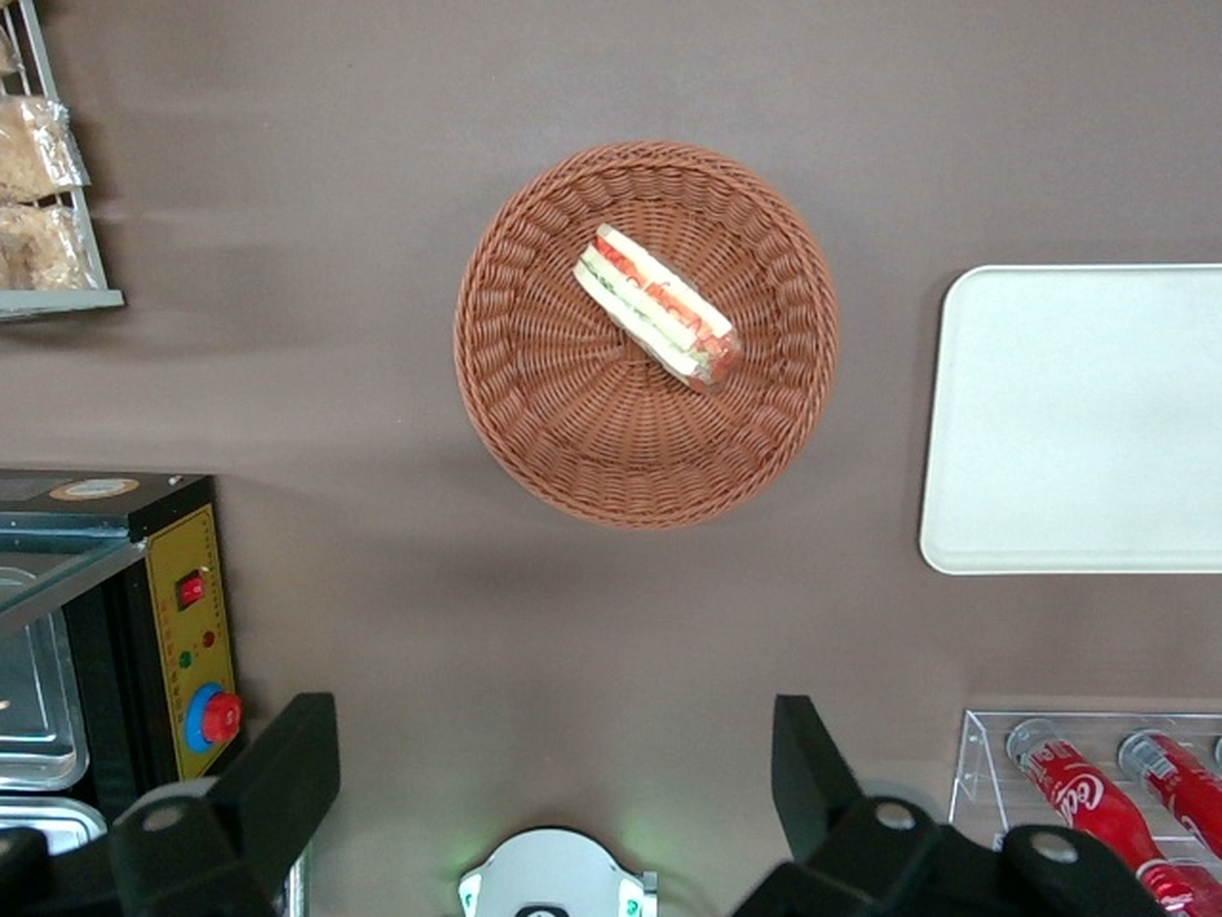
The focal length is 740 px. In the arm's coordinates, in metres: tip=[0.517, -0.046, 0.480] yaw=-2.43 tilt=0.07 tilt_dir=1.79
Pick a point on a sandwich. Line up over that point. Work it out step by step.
Sandwich: at (655, 308)
Going straight down, the gripper lands at: (617, 402)
Gap right in the picture ≈ 0.030 m
Gap up in the picture ≈ 0.078 m
Picture right, in the arm's axes = (cos(yaw), sin(yaw)) = (cos(-2.43), sin(-2.43)) = (-0.757, -0.653)
Picture up, in the arm's axes = (-sin(yaw), cos(yaw)) = (0.653, -0.757)
Move = gap right · picture right + gap up · picture up = 0.030 · (-0.757, -0.653) + 0.078 · (0.653, -0.757) = (0.028, -0.079) m
Goal = tip + move = (0.517, -0.046) + (0.028, -0.079) = (0.545, -0.125) m
Length of the move = √(0.028² + (-0.079)²) = 0.084 m
Lined up already (within 0.02 m)? 0.084 ≥ 0.02, so no
